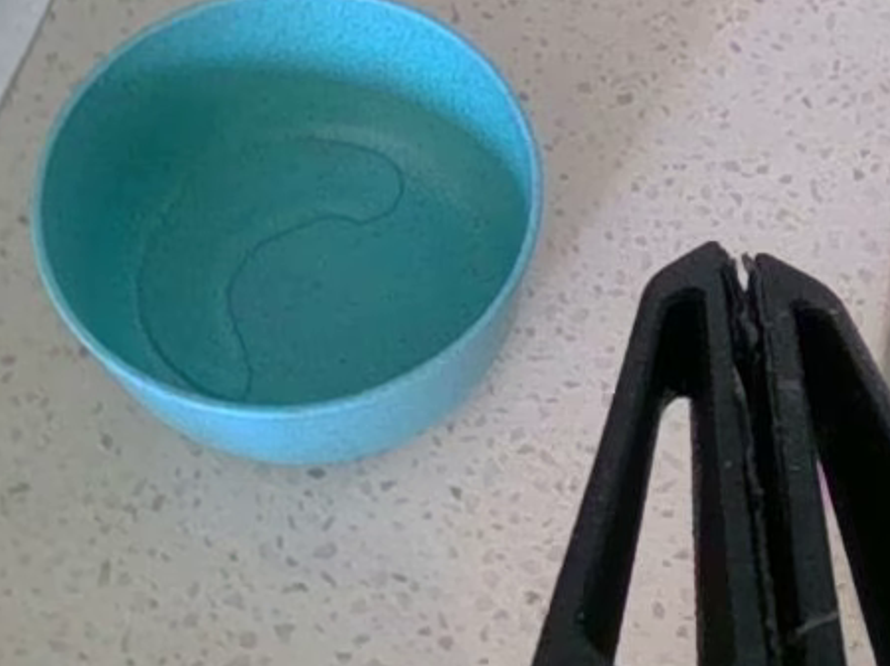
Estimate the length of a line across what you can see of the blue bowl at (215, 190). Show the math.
True size ~ 11.4 cm
Edges: (53, 128), (506, 302)
Size in pixels = sqrt((506 - 53)**2 + (302 - 128)**2) = 485 px
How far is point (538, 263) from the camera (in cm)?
35.1
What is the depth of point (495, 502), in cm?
32.0
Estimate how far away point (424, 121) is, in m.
0.332
